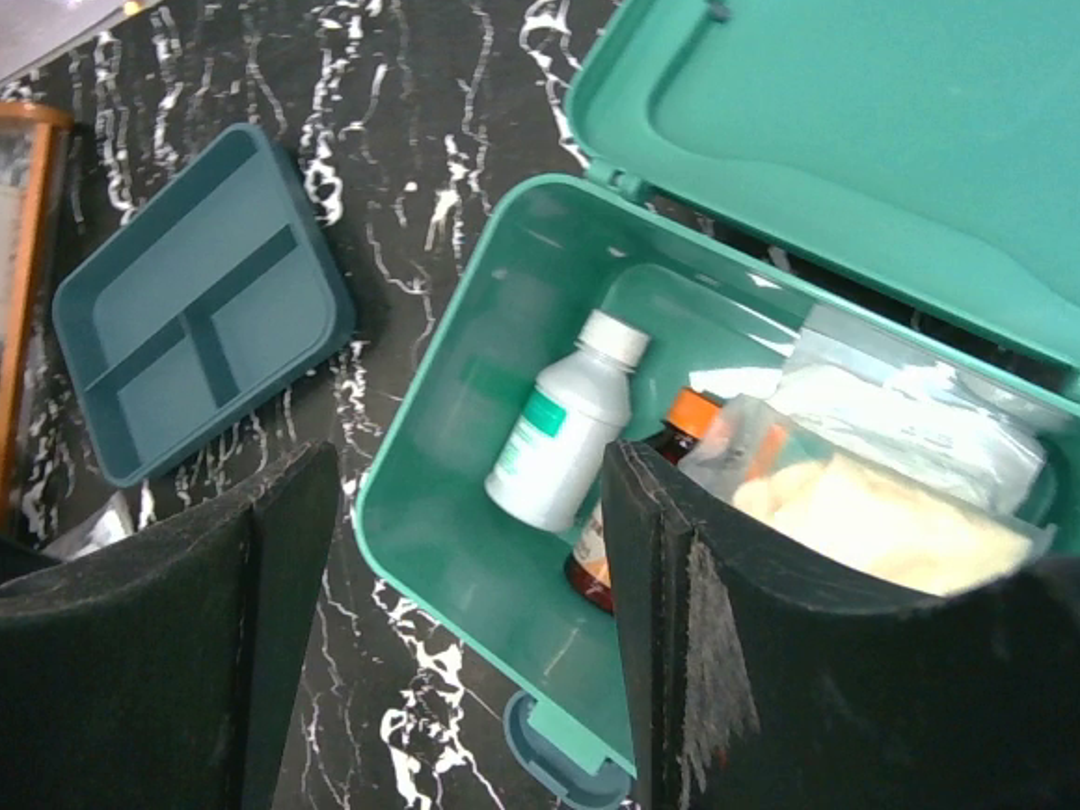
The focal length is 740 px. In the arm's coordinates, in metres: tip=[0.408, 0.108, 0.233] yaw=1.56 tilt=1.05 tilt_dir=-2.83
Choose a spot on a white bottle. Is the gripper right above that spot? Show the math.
White bottle: at (563, 429)
Going straight down, the gripper lands at: (680, 442)
Error right in the picture ≈ -0.049 m
Error up in the picture ≈ 0.005 m
Picture right, in the arm's axes = (cos(yaw), sin(yaw)) = (cos(1.56), sin(1.56)) = (0.011, 1.000)
Picture up, in the arm's axes = (-sin(yaw), cos(yaw)) = (-1.000, 0.011)
Move = error right × picture right + error up × picture up = -0.049 × (0.011, 1.000) + 0.005 × (-1.000, 0.011) = (-0.006, -0.049) m
Target = tip + move = (0.408, 0.108) + (-0.006, -0.049) = (0.402, 0.059) m
Distance to move = √((-0.006)² + (-0.049)²) = 0.049 m
Lined up (within 0.02 m)? 0.049 ≥ 0.02, so no
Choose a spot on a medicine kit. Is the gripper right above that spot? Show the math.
Medicine kit: at (472, 559)
Going straight down, the gripper lands at: (680, 442)
Error right in the picture ≈ -0.076 m
Error up in the picture ≈ -0.048 m
Picture right, in the arm's axes = (cos(yaw), sin(yaw)) = (cos(1.56), sin(1.56)) = (0.011, 1.000)
Picture up, in the arm's axes = (-sin(yaw), cos(yaw)) = (-1.000, 0.011)
Move = error right × picture right + error up × picture up = -0.076 × (0.011, 1.000) + (-0.048) × (-1.000, 0.011) = (0.047, -0.077) m
Target = tip + move = (0.408, 0.108) + (0.047, -0.077) = (0.455, 0.031) m
Distance to move = √(0.047² + (-0.077)²) = 0.090 m
Lined up (within 0.02 m)? 0.090 ≥ 0.02, so no
